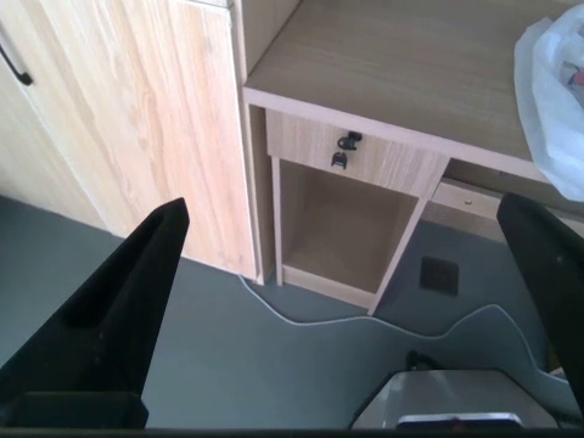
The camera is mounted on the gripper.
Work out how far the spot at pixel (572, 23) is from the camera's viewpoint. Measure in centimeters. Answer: roughly 54.9 centimeters
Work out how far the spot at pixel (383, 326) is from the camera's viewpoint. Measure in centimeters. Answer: roughly 104.4 centimeters
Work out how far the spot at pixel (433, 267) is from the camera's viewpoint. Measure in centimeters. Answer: roughly 114.9 centimeters
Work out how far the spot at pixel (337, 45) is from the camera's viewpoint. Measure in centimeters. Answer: roughly 62.3 centimeters
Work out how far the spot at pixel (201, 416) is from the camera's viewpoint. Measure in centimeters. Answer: roughly 91.7 centimeters
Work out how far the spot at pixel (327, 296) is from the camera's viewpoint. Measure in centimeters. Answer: roughly 108.9 centimeters
